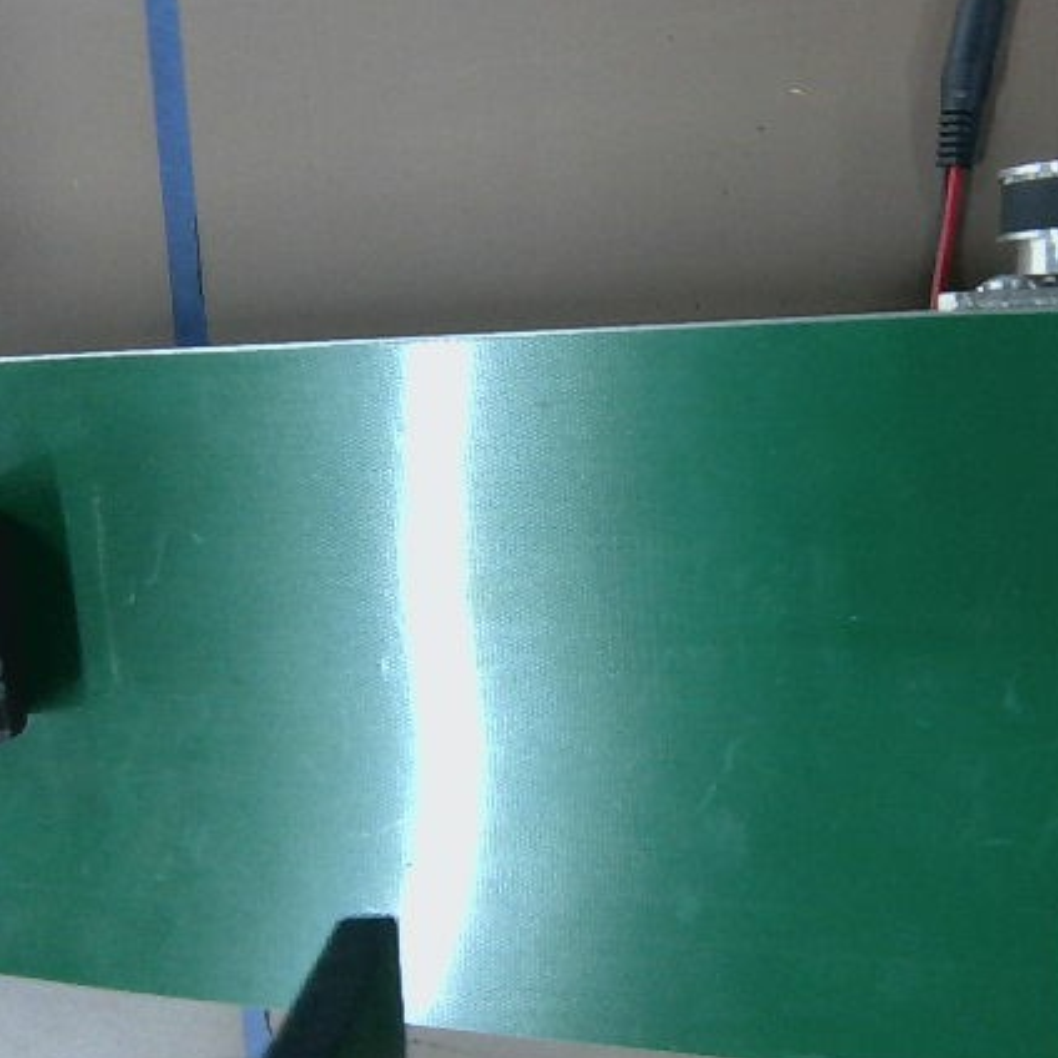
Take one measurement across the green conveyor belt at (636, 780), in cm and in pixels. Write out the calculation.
Real span ≈ 14.9 cm
Edges: (636, 333), (636, 1044)
Apparent span = 1044 - 333 = 711 px
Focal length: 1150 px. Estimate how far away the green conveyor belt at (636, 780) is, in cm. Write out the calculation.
Depth = focal length × real span / apparent span = 1150 × 14.9 / 711 = 24.1 cm
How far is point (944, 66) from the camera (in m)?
0.262
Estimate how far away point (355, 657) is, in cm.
25.1
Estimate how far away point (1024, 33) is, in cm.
26.1
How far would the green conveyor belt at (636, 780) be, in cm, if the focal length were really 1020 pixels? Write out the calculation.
Depth = focal length × real span / apparent span = 1020 × 14.9 / 711 = 21.4 cm
